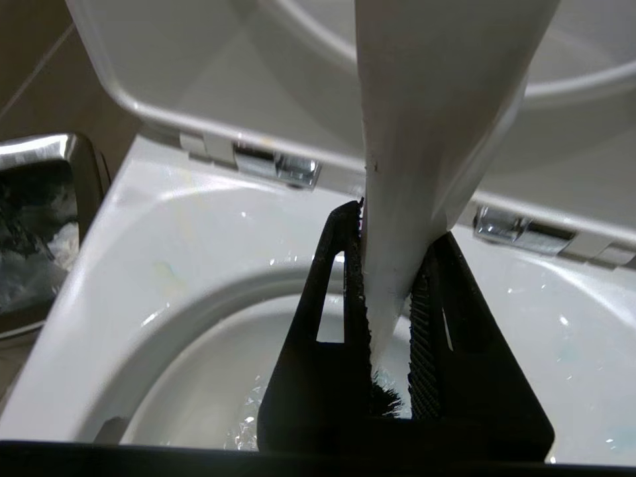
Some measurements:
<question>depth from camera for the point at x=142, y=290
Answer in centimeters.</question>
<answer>29.2 centimeters.</answer>
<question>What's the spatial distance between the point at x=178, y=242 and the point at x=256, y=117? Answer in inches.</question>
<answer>4.1 inches.</answer>
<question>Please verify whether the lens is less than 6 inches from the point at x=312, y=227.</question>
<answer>No.</answer>
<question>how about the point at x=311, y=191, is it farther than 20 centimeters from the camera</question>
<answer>Yes.</answer>
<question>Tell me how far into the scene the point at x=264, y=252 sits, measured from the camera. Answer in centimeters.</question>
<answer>29.9 centimeters.</answer>
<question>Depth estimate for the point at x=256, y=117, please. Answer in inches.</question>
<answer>10.5 inches.</answer>
